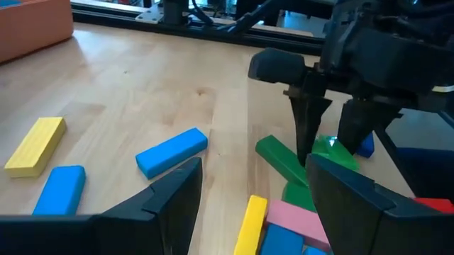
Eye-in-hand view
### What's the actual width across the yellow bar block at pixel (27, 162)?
around 3.1 centimeters

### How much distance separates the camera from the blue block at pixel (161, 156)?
around 22.8 centimeters

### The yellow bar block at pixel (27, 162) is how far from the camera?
around 20.5 centimeters

